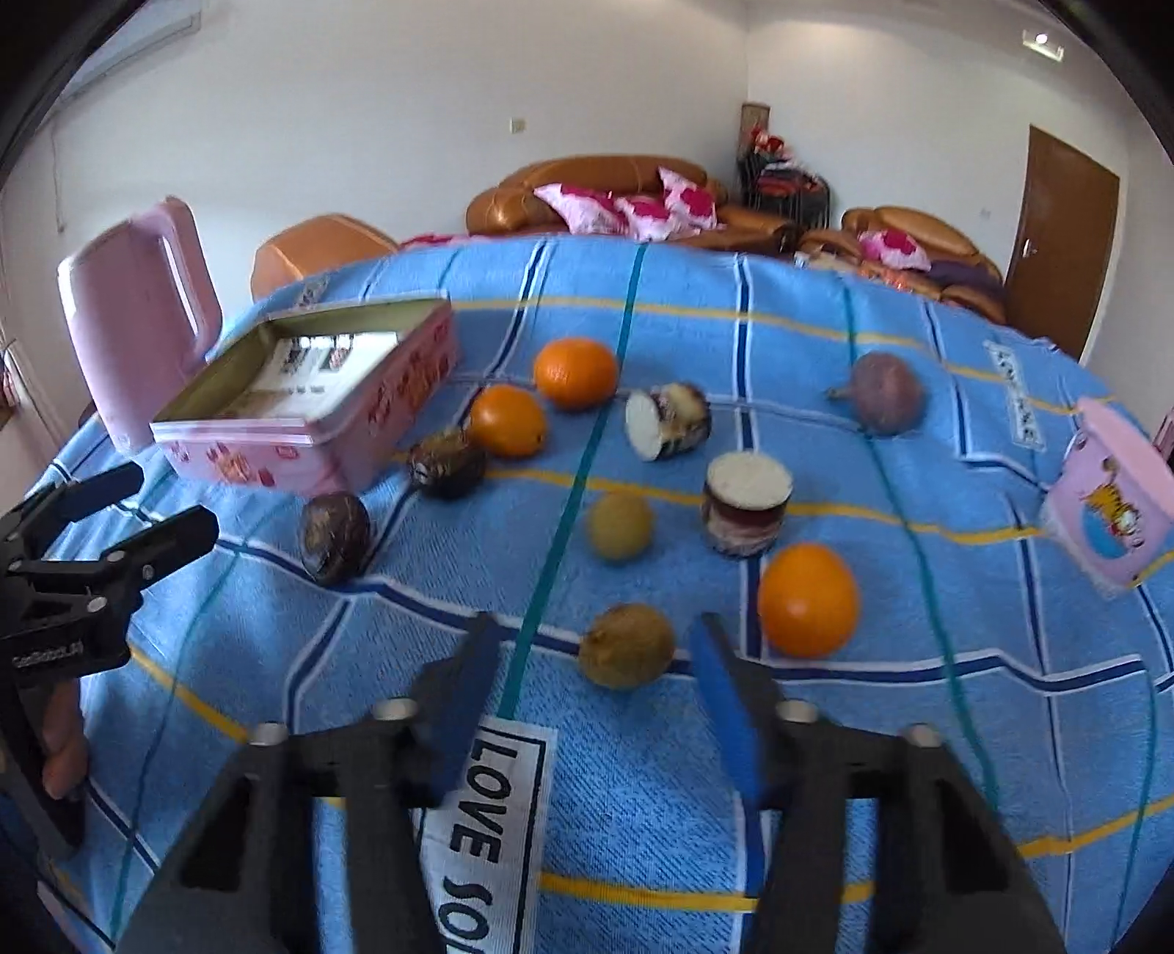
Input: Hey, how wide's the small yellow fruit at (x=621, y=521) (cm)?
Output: 2.5
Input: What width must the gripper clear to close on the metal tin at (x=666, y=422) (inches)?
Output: 1.7
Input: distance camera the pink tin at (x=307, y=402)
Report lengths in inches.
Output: 10.7
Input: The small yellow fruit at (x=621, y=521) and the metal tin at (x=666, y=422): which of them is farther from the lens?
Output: metal tin
